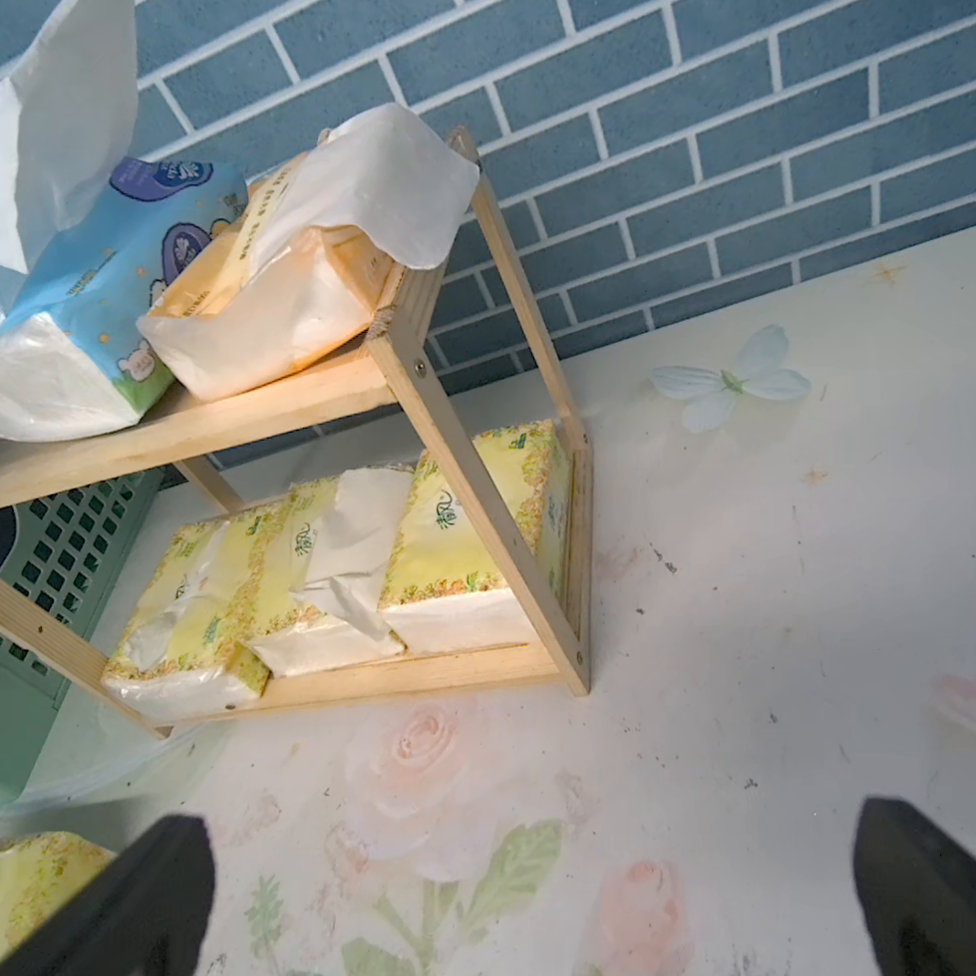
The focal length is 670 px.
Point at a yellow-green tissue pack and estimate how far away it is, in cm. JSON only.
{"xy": [322, 629], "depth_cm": 38.8}
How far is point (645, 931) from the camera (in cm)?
29.0
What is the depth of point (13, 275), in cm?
27.0
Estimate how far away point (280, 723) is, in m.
0.44
